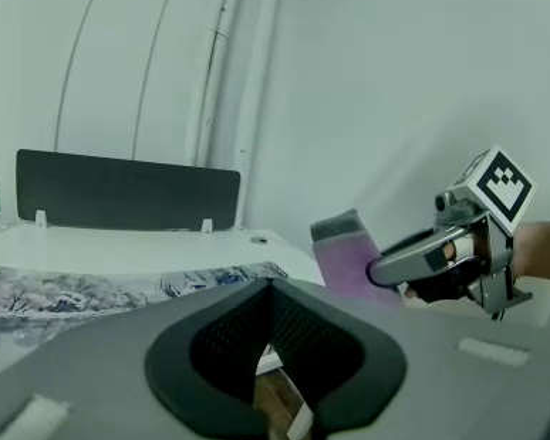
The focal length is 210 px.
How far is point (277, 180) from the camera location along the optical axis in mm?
993

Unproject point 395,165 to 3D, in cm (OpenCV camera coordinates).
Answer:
(37.5, -15.7, 59.9)

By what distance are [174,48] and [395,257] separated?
0.97 metres

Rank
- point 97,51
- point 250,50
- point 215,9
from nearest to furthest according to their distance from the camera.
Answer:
point 97,51
point 215,9
point 250,50

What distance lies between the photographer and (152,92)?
65.1cm

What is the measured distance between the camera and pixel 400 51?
518 mm

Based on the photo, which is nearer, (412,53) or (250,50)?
(412,53)

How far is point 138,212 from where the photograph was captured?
2.207ft

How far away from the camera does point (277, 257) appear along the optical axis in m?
0.74

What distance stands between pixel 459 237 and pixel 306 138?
756mm

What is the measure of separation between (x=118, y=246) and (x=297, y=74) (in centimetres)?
99.6

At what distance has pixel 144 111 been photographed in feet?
2.17

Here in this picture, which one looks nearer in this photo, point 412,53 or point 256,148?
point 412,53

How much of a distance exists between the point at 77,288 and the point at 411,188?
887 millimetres

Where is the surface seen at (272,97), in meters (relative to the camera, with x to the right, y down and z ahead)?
(-0.010, -0.558, 0.868)

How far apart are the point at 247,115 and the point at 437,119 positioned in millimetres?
680

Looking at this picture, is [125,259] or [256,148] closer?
[125,259]

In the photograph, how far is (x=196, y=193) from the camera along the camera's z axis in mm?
755

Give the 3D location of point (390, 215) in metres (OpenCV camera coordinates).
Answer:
(0.357, -0.006, 0.628)

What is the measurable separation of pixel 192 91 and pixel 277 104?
401 millimetres

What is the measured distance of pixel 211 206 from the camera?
803 millimetres

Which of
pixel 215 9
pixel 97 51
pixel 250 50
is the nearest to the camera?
pixel 97 51

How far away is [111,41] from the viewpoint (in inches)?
19.37
